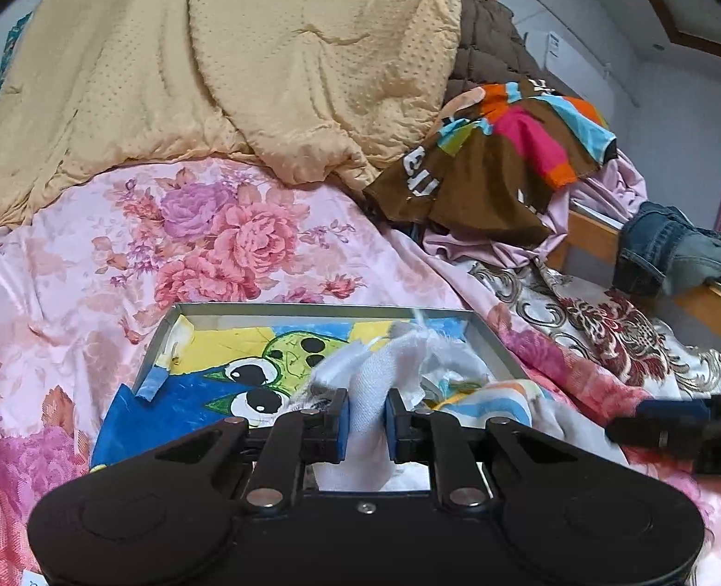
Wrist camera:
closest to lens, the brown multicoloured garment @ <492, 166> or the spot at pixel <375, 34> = brown multicoloured garment @ <492, 166>
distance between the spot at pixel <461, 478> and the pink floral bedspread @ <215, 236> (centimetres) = 51
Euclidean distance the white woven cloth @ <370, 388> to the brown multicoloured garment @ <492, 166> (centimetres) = 50
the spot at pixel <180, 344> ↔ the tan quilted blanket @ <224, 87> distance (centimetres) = 58
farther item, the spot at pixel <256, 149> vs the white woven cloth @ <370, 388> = spot at pixel <256, 149>
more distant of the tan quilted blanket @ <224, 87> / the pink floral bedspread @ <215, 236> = tan quilted blanket
